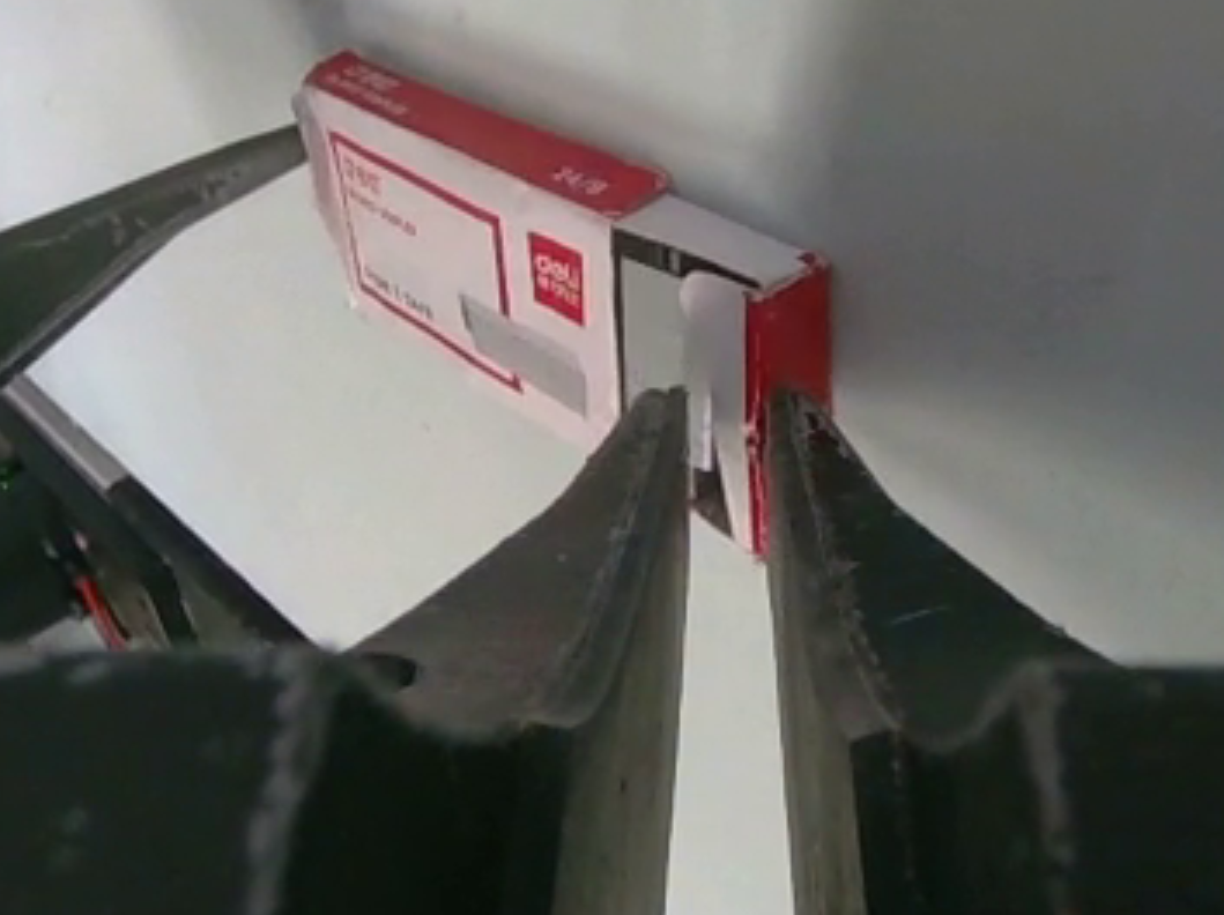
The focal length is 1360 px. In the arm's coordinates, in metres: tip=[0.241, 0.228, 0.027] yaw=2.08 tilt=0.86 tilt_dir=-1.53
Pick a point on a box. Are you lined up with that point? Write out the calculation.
Box: at (539, 258)
Spot straight below the gripper: (737, 405)
Gap right in the picture ≈ -0.033 m
Gap up in the picture ≈ 0.006 m
Picture right, in the arm's axes = (cos(yaw), sin(yaw)) = (cos(2.08), sin(2.08)) = (-0.487, 0.873)
Picture up, in the arm's axes = (-sin(yaw), cos(yaw)) = (-0.873, -0.487)
Move = gap right × picture right + gap up × picture up = -0.033 × (-0.487, 0.873) + 0.006 × (-0.873, -0.487) = (0.011, -0.032) m
Target = tip + move = (0.241, 0.228) + (0.011, -0.032) = (0.252, 0.196) m
Distance to move = √(0.011² + (-0.032)²) = 0.034 m
Lined up (within 0.02 m)? 0.034 ≥ 0.02, so no
